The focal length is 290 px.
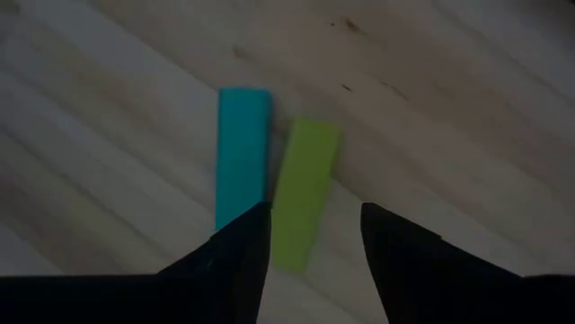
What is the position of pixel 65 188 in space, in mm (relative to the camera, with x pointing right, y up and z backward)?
(-133, -15, -171)

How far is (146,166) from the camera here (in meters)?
0.165

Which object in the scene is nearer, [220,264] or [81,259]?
[220,264]

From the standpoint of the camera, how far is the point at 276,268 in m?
0.164

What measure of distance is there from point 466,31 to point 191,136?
0.150 metres

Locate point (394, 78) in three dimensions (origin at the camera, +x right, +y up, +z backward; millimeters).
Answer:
(53, 43, -148)

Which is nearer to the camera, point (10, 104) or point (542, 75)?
point (542, 75)

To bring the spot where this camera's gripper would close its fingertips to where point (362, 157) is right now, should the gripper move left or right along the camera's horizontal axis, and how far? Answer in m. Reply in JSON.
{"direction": "right", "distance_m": 0.027}

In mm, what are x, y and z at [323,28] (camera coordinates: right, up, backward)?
(17, 69, -148)

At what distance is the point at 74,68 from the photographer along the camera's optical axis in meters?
0.162

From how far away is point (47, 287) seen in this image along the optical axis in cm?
3.4

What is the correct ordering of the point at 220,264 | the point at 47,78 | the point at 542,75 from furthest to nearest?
the point at 47,78 → the point at 542,75 → the point at 220,264

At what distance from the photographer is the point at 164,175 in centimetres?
16.4

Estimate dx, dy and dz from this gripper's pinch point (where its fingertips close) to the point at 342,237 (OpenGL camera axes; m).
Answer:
(0.018, -0.021, -0.050)

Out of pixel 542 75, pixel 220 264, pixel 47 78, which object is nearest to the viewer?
pixel 220 264

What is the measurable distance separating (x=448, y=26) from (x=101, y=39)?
0.182 m

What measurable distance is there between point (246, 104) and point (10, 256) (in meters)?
0.178

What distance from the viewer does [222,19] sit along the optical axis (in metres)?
0.152

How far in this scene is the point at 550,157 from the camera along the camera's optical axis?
0.145 metres

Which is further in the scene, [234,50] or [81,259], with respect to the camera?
[81,259]

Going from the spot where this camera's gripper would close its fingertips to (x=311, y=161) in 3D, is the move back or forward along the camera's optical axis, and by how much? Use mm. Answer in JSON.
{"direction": "forward", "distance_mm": 37}

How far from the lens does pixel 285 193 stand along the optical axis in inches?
5.74

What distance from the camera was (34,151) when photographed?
0.170 m

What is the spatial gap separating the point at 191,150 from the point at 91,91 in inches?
2.63

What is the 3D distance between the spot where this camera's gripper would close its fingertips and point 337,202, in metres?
0.050

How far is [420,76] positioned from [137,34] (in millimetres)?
151

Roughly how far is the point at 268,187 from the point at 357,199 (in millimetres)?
48
